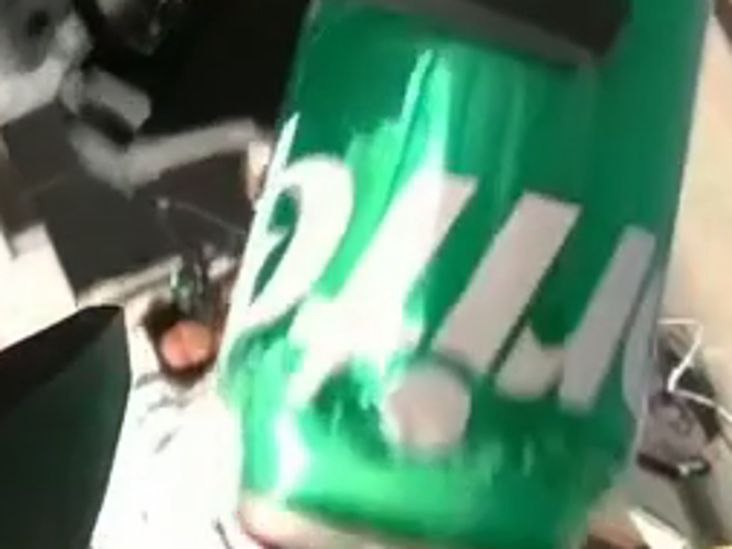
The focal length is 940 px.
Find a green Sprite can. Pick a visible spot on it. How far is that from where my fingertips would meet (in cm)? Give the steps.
Where the fingertips would meet: at (452, 347), depth ≈ 11.0 cm
Green Sprite can: at (444, 316), depth ≈ 11.3 cm
Ahead = object depth - fingertip depth = 11.3 - 11.0 = 0.3 cm
Right of the fingertips ≈ -0.1 cm
Down from the fingertips ≈ -0.3 cm
Straight-line distance = sqrt(ahead^2 + right^2 + down^2) = sqrt(0.3^2 + (-0.1)^2 + (-0.3)^2) = 0.4 cm
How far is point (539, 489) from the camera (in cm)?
11.3
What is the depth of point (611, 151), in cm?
11.6
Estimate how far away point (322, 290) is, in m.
0.12
